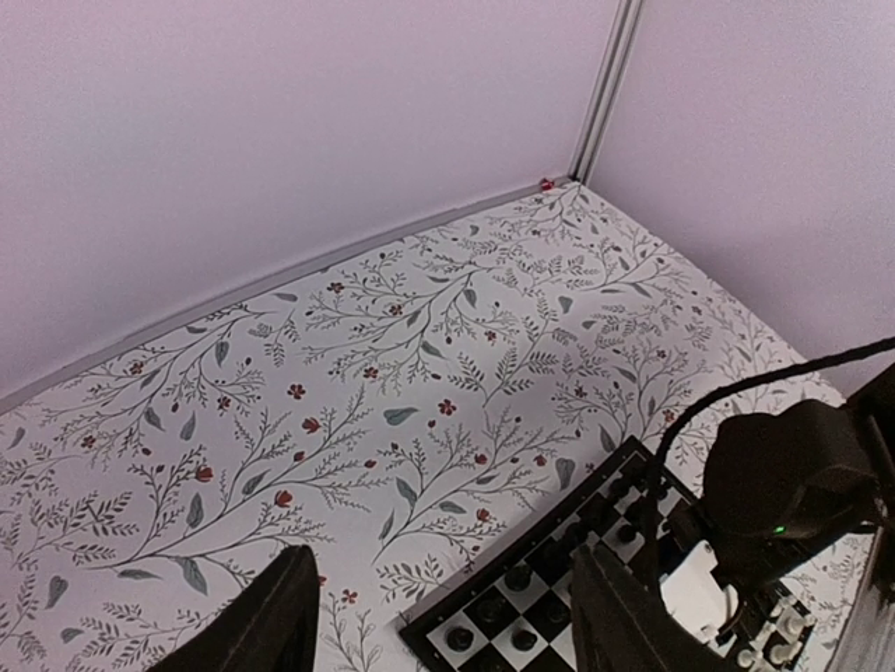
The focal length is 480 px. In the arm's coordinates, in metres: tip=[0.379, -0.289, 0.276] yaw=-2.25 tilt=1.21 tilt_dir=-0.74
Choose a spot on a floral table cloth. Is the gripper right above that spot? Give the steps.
Floral table cloth: pixel (381, 412)
Spot straight below the gripper: (386, 658)
Offset right in the picture ~ -0.016 m
Offset up in the picture ~ 0.214 m
Picture right, in the arm's axes = (cos(yaw), sin(yaw)) = (cos(-2.25), sin(-2.25)) = (-0.628, -0.778)
Picture up, in the arm's axes = (-sin(yaw), cos(yaw)) = (0.778, -0.628)
Move = offset right * picture right + offset up * picture up = -0.016 * (-0.628, -0.778) + 0.214 * (0.778, -0.628) = (0.177, -0.122) m
Goal = tip + move = (0.379, -0.289) + (0.177, -0.122) = (0.556, -0.411) m
Distance to move = sqrt(0.177**2 + (-0.122)**2) = 0.215 m
Lined up (within 0.02 m)? 0.215 >= 0.02, so no
